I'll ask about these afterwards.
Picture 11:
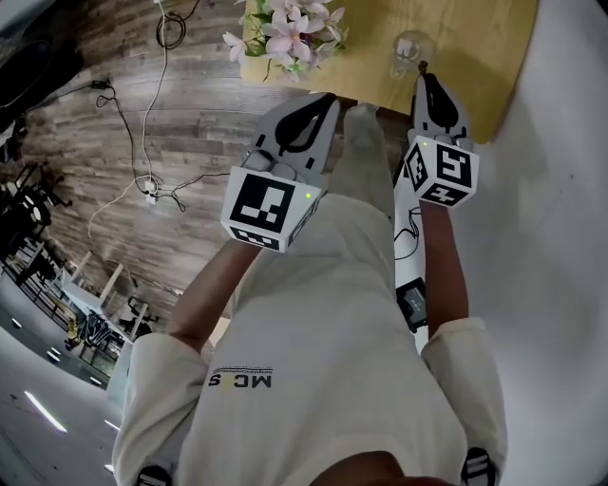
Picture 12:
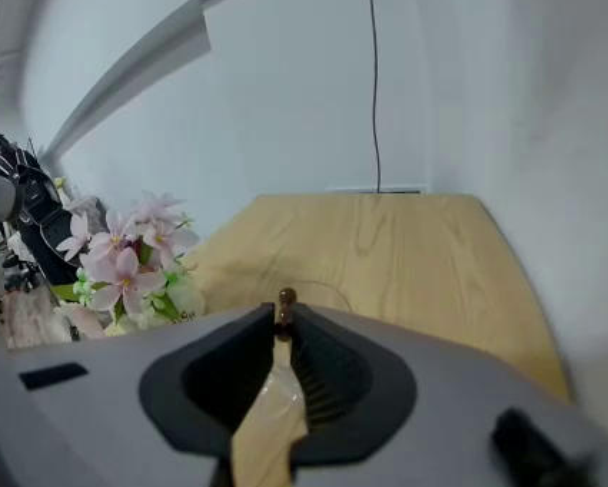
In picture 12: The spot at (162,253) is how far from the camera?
205 mm.
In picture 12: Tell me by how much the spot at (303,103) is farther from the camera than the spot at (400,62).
152 mm.
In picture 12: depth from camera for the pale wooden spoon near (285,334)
113 mm.
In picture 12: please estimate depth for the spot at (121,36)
514 mm.
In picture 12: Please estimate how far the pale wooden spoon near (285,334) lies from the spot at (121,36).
1361 mm.
